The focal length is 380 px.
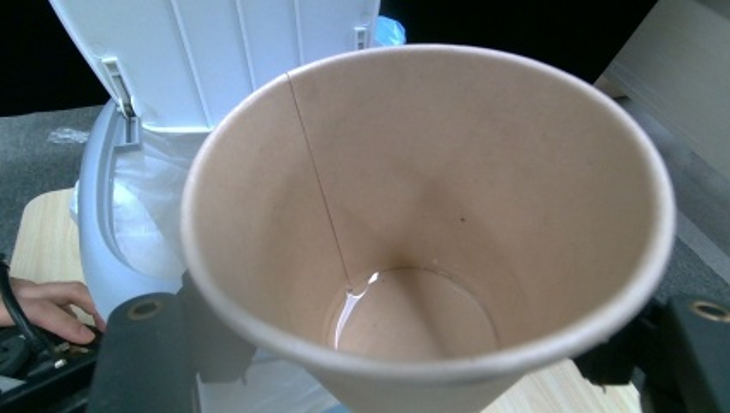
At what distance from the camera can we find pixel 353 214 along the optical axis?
0.146m

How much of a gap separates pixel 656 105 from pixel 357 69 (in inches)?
66.86

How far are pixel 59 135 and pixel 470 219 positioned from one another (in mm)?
1741

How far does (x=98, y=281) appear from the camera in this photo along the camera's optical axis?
6.01 inches

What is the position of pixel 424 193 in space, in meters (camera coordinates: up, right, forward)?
(0.005, 0.022, 0.140)

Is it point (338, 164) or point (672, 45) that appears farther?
point (672, 45)

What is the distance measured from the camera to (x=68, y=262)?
0.418 m

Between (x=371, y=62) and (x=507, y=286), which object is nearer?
(x=371, y=62)

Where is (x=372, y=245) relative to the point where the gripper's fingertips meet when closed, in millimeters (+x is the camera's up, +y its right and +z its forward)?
(-11, -5, 50)

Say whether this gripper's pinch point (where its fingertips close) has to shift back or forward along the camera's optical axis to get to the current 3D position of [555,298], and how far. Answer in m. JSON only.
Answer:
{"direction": "back", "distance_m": 0.022}

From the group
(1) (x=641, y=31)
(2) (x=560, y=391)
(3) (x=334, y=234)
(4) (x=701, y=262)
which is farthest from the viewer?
(1) (x=641, y=31)

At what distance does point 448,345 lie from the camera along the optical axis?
5.60 inches

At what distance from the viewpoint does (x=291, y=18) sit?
0.221 metres

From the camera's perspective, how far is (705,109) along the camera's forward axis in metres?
1.230

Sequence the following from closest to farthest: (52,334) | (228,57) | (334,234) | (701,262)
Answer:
(334,234) → (228,57) → (52,334) → (701,262)

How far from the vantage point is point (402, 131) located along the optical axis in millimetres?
118

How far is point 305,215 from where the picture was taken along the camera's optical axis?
0.123m

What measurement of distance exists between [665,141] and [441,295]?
1927 millimetres

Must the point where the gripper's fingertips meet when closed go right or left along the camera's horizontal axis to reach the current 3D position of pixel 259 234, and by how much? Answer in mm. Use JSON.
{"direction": "left", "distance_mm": 35}

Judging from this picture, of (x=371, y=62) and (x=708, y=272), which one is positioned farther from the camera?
(x=708, y=272)

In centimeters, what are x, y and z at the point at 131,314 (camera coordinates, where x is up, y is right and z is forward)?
(-1.9, -4.0, 6.3)

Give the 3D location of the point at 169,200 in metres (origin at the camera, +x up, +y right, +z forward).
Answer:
(0.004, -0.133, 0.256)

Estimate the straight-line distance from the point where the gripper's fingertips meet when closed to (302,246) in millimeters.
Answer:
33

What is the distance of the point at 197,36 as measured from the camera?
0.689 feet

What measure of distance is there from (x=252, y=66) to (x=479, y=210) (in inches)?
6.80

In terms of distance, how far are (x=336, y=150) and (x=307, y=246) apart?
0.117 feet
